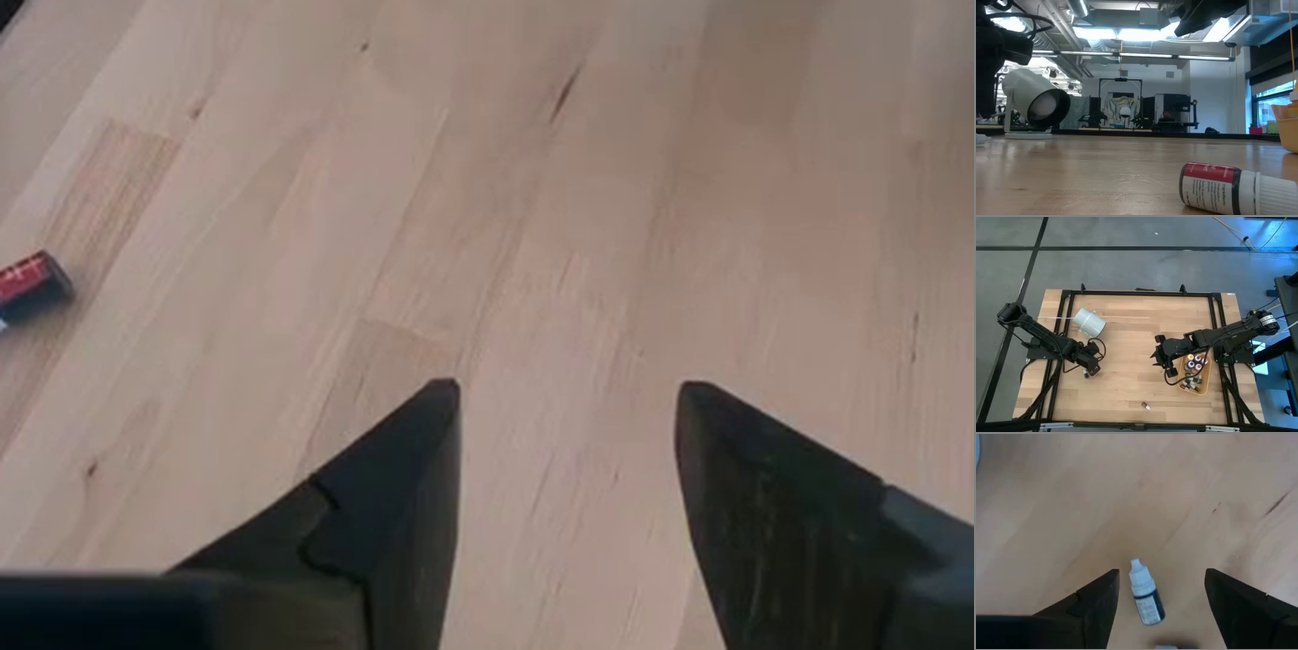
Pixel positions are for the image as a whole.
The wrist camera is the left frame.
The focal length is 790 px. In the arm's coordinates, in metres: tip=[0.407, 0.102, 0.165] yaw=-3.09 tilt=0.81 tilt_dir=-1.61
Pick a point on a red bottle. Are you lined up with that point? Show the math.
Red bottle: at (1, 293)
Spot straight below the gripper: (473, 582)
Gap right in the picture ≈ -0.160 m
Gap up in the picture ≈ 0.085 m
Picture right, in the arm's axes = (cos(yaw), sin(yaw)) = (cos(-3.09), sin(-3.09)) = (-0.999, -0.052)
Picture up, in the arm's axes = (-sin(yaw), cos(yaw)) = (0.052, -0.999)
Move = gap right × picture right + gap up × picture up = -0.160 × (-0.999, -0.052) + 0.085 × (0.052, -0.999) = (0.164, -0.077) m
New position = tip + move = (0.407, 0.102) + (0.164, -0.077) = (0.571, 0.025) m
Length of the move = √(0.164² + (-0.077)²) = 0.181 m
Lined up (within 0.02 m)? 0.181 ≥ 0.02, so no
